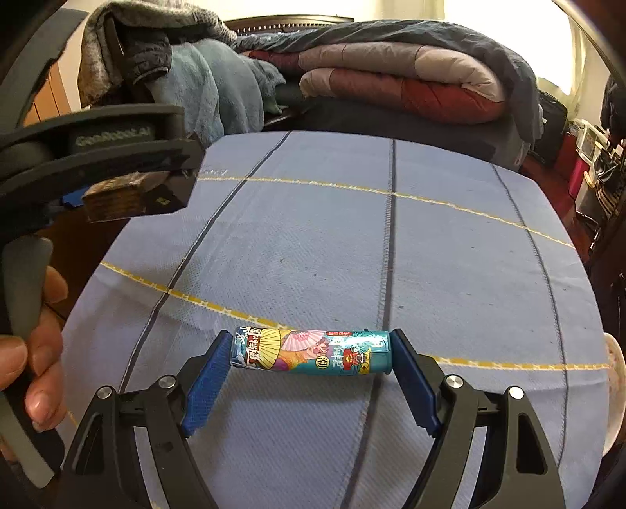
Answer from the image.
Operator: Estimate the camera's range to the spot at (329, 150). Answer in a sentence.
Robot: The z-distance from the camera to the spot at (329, 150) is 11.4 inches.
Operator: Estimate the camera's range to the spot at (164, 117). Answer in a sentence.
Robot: The z-distance from the camera to the spot at (164, 117) is 2.4 inches.
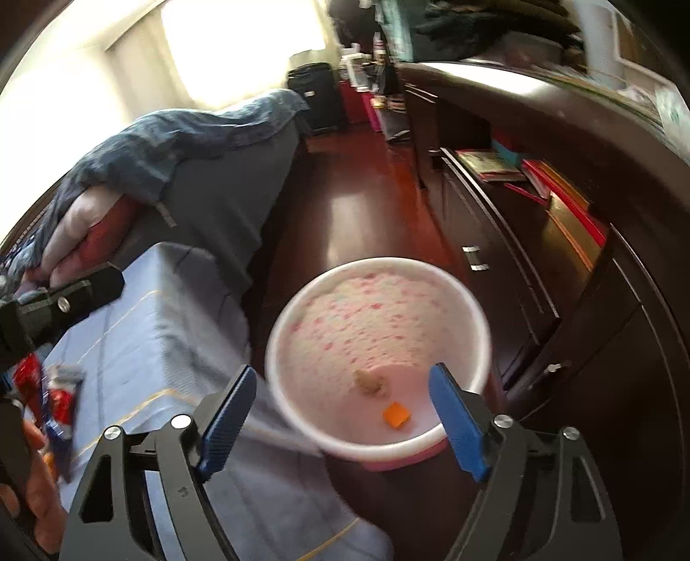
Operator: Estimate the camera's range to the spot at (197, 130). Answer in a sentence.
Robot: The z-distance from the camera to the spot at (197, 130) is 21.4 inches.
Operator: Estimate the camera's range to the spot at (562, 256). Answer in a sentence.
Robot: The z-distance from the camera to the spot at (562, 256) is 12.4 inches.
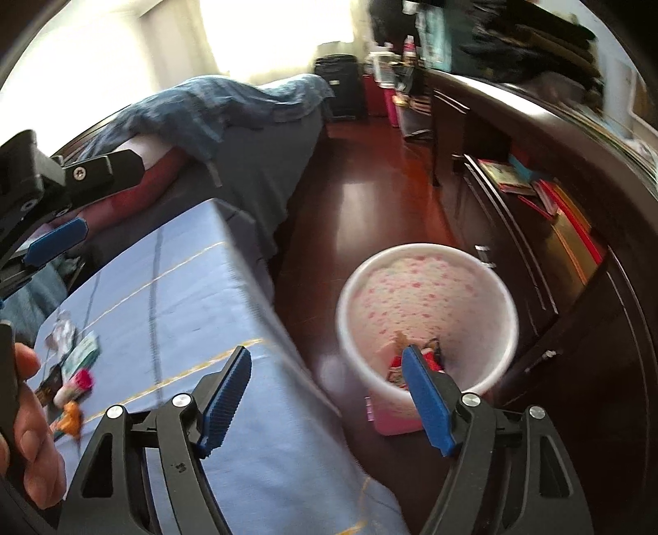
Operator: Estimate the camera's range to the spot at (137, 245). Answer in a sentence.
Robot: The z-distance from the camera to the spot at (137, 245) is 14.0 inches.
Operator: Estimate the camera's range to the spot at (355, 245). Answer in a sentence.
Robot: The z-distance from the camera to the spot at (355, 245) is 39.2 inches.
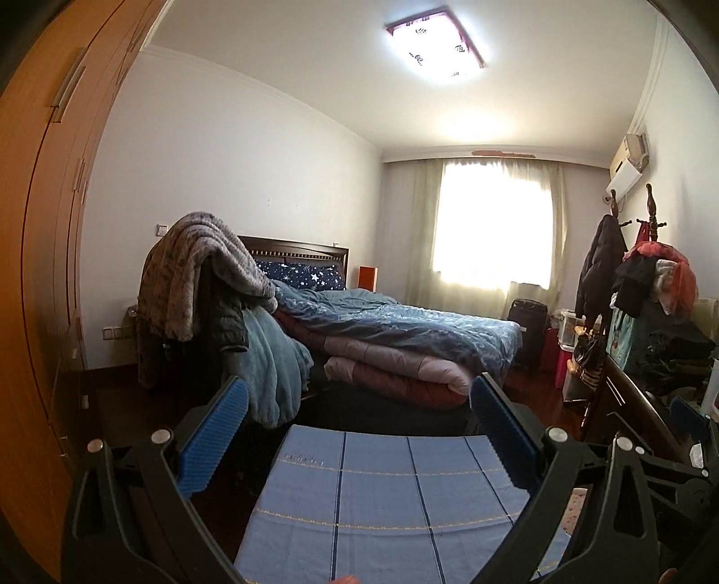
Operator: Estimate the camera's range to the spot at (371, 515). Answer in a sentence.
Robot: The z-distance from the camera to the spot at (371, 515) is 15.2 inches.
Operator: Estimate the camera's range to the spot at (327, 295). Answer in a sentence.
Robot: The z-distance from the camera to the spot at (327, 295) is 93.9 inches.
